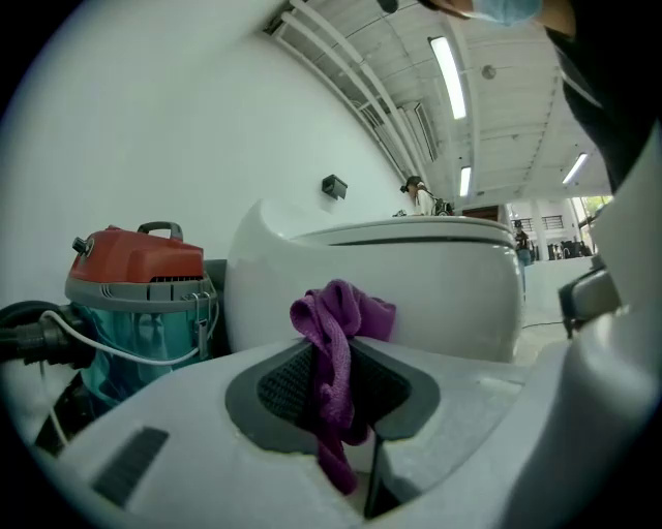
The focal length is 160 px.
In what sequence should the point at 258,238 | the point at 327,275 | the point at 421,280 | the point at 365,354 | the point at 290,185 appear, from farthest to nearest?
the point at 290,185, the point at 258,238, the point at 327,275, the point at 421,280, the point at 365,354

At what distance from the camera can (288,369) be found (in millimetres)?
74

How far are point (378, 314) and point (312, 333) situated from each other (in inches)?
2.02

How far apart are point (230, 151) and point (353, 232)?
83.7cm

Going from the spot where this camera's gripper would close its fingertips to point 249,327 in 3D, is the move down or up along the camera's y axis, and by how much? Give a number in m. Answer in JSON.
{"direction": "down", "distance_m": 0.057}

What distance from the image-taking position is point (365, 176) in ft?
5.453

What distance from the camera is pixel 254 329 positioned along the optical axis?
0.223 metres

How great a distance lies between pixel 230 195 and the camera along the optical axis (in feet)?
1.975

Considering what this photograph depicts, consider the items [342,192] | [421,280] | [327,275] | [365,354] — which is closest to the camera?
[365,354]

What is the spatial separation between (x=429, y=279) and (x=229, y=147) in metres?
0.940

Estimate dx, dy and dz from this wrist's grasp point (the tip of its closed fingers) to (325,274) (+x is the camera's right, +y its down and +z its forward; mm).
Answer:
(-15, -39, 57)

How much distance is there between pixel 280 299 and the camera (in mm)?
197

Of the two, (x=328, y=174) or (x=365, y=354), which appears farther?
(x=328, y=174)

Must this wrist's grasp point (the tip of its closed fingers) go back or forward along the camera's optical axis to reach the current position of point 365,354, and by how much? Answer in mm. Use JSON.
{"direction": "back", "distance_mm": 28}

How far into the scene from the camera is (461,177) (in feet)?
8.445

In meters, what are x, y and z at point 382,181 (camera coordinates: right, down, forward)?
(0.726, -1.158, 2.074)

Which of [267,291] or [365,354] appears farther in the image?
[267,291]

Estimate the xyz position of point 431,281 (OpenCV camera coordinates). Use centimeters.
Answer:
(9.1, 1.9, 12.9)

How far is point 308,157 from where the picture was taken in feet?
3.266

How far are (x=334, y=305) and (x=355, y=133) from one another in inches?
88.18

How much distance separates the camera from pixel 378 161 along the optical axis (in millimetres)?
2077

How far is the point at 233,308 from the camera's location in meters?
0.272

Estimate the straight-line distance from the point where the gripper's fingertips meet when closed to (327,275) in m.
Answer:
0.069

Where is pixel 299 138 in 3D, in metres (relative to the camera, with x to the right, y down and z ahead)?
(-0.232, -0.868, 0.935)

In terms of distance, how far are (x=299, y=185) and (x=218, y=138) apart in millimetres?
522

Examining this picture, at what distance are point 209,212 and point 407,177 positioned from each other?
3.686m

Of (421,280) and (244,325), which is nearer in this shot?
(421,280)
